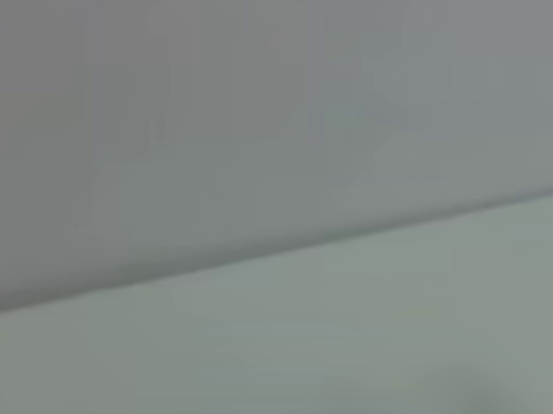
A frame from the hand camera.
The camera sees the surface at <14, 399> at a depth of 37.4 centimetres.
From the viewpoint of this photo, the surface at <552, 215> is 46.7 centimetres away.
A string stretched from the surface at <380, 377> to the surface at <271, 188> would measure 7.9 centimetres.
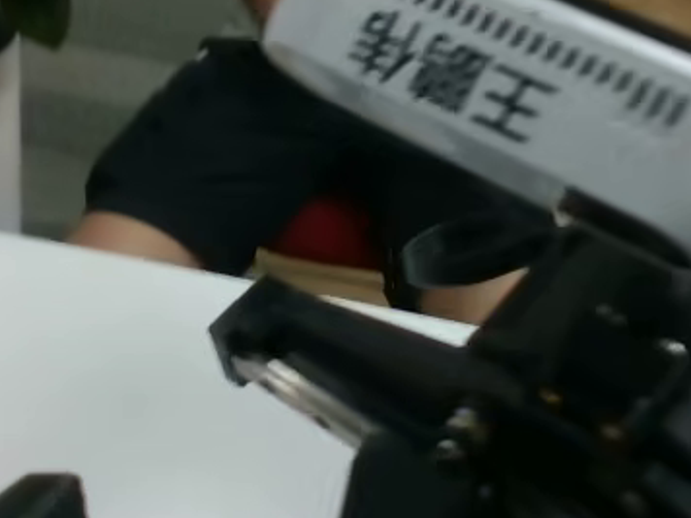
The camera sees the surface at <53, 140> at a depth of 190.6 centimetres.
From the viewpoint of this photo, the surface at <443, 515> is 19.1 centimetres away.
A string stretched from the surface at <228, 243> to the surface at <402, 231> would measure 16.6 centimetres.
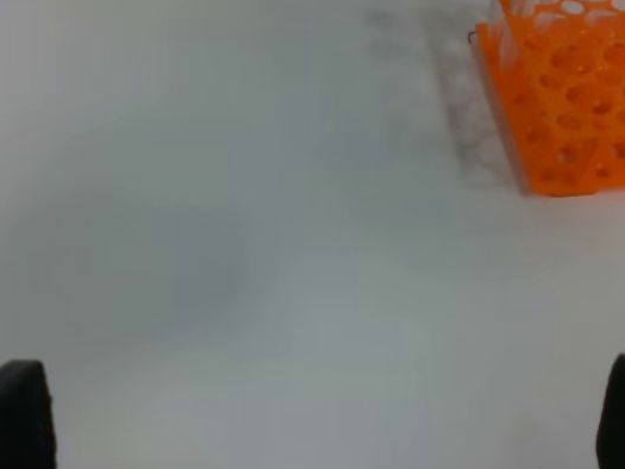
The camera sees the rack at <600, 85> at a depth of 39.8 centimetres.
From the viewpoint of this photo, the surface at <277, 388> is 34.0 centimetres away.
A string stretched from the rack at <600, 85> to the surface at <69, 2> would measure 35.3 centimetres.
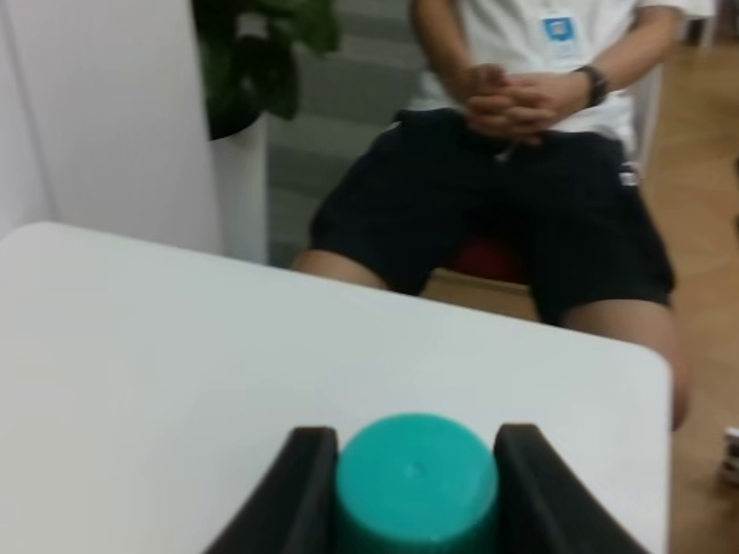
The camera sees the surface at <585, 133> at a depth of 113.5 centimetres.
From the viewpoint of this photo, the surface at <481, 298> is 125.4 centimetres away.
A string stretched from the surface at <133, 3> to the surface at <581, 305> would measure 57.6 centimetres.
